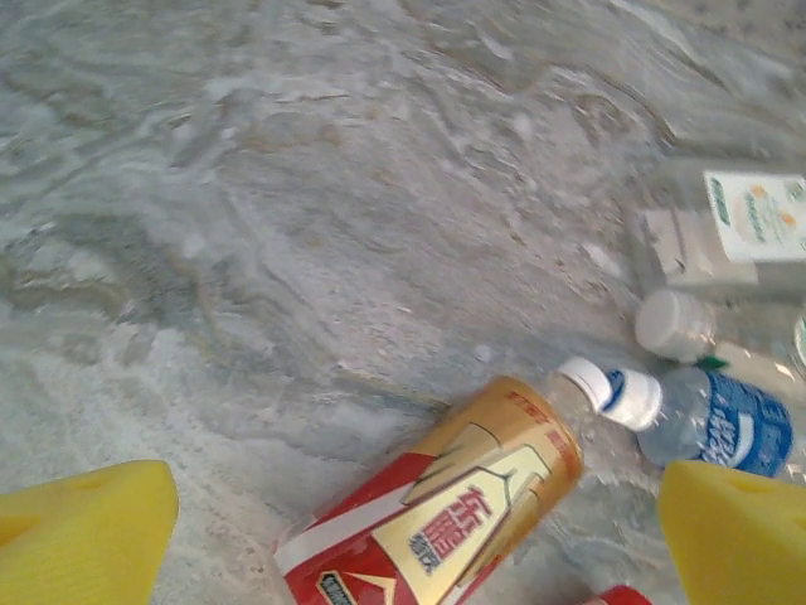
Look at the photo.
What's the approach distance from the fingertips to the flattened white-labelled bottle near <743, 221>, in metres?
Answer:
0.24 m
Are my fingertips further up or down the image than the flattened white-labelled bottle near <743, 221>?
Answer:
down
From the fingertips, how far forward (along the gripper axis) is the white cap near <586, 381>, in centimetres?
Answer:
15 cm
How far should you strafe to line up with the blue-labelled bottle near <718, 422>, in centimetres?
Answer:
right by 16 cm
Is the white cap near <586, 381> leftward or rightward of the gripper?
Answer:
right
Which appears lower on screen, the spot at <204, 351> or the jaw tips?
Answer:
the jaw tips
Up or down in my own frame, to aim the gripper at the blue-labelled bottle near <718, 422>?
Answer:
down
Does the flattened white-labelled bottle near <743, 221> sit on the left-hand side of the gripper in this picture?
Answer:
no
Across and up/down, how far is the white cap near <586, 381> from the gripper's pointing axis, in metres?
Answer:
right by 0.09 m, down by 0.08 m
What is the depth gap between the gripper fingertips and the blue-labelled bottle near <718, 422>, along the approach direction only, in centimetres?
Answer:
14 cm
